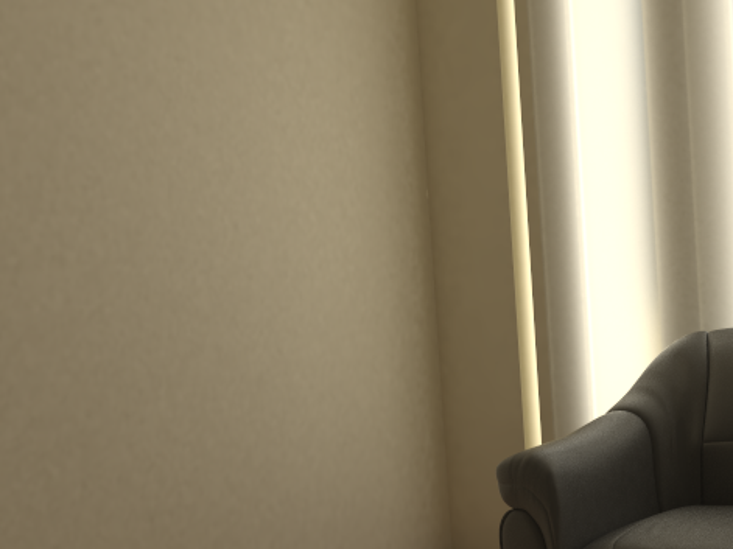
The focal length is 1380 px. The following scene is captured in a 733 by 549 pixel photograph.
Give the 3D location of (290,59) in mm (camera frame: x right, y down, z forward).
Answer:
(-244, -689, 4432)

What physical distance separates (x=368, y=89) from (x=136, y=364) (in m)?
1.37

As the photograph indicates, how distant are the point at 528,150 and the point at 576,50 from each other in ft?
1.26

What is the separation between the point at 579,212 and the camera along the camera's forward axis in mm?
4562

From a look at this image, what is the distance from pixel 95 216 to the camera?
3.82 meters

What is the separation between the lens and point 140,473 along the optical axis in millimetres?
3932

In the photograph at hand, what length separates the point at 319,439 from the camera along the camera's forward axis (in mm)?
4512

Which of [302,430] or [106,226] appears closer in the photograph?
[106,226]

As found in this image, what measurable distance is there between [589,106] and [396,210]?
30.7 inches

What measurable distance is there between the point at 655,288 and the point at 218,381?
4.66 feet

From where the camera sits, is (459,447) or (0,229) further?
(459,447)

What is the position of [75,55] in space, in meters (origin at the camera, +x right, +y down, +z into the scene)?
(-0.79, -0.60, 3.78)

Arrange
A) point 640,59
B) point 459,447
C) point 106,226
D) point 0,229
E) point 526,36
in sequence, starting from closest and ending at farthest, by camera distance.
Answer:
point 0,229 < point 106,226 < point 640,59 < point 526,36 < point 459,447

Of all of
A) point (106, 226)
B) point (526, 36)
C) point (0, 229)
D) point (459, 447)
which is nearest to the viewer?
point (0, 229)

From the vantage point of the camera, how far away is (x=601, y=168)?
4492mm

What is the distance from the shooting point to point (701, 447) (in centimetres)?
387

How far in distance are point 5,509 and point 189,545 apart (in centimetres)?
66

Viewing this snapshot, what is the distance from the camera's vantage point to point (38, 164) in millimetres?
3676

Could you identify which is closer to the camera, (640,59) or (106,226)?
(106,226)

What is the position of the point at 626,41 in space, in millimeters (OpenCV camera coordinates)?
(831, -747, 4391)

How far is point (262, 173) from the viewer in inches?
170

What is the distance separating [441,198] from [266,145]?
85 centimetres

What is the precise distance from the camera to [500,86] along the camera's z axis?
474cm
